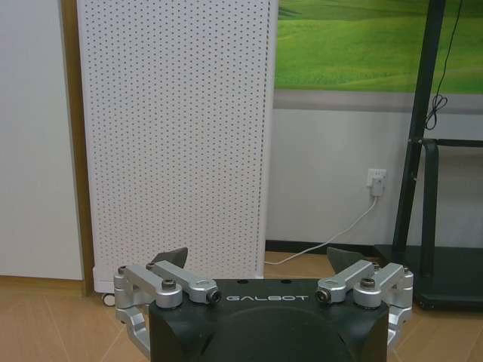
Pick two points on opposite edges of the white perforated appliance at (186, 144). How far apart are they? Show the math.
Real size: about 53.9 cm
Edge pixels: (87, 144), (269, 144)
Size in the image = 269 - 87 = 182 px
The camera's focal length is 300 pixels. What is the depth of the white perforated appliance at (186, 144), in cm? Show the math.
Distance from the camera = focal length * real size / size in the image = 300 * 53.9 / 182 = 88.8 cm
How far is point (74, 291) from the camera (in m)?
1.037
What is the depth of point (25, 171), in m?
0.931
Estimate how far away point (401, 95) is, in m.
1.276
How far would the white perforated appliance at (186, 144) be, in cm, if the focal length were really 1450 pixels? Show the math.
Distance from the camera = focal length * real size / size in the image = 1450 * 53.9 / 182 = 429.4 cm
